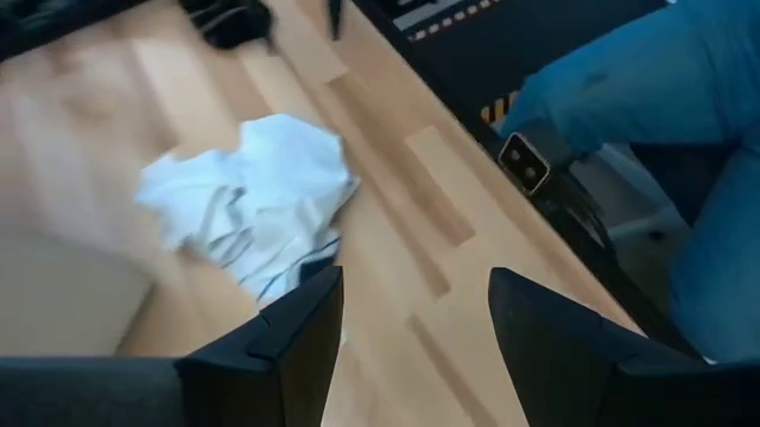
Operator: How far left/right must the TCP travel to sit in line with the garment at column 257, row 208 (metres)?
Robot: 0.11m left.
Operator: Is the gripper going to be short of the garment at column 257, row 208 even after moving 0.09m in the direction it points?
Robot: Yes.
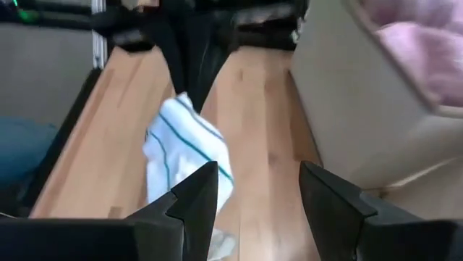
Operator: How far left/right must the TCP travel to sit in line with the held sock at column 189, row 155 (metres)?
Robot: 0.04m left.
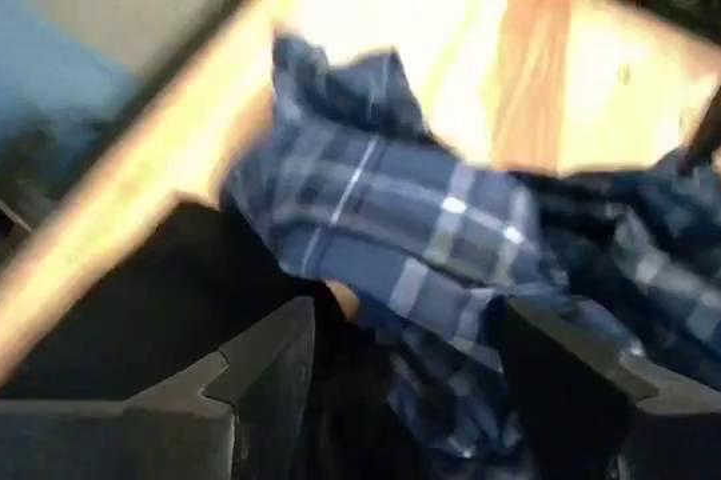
Operator: How far left/right must the TCP travel to sit in line with the black garment at column 159, row 307 (metres)?
Robot: 0.10m left.
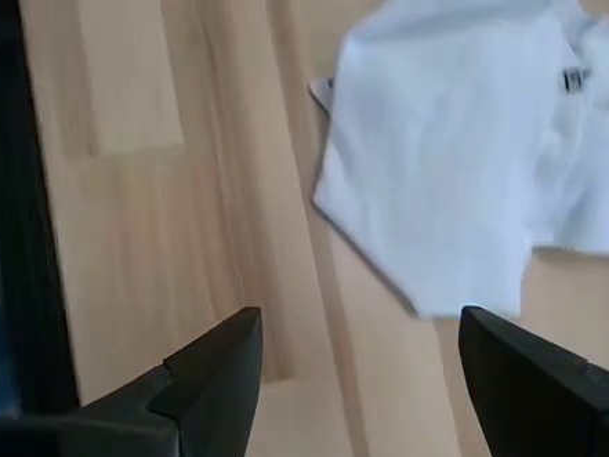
Operator: How far left/right must the TCP travel to sit in line with the garment at column 504, row 180 (metres)?
Robot: 0.06m right.
